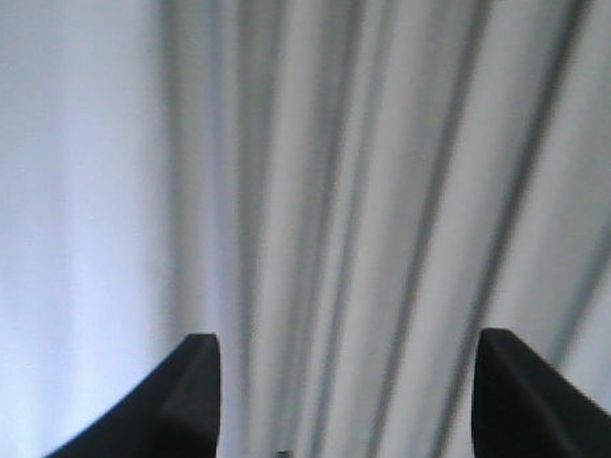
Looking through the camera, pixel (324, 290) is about 1019 millimetres away.
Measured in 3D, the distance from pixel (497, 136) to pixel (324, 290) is 355 millimetres.
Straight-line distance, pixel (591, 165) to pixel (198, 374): 849 millimetres.
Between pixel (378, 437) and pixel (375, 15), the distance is 753 millimetres.
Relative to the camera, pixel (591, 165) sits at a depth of 847 millimetres.
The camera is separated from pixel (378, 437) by 1194 millimetres.
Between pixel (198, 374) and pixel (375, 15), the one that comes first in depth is pixel (198, 374).
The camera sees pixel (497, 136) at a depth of 843 millimetres.
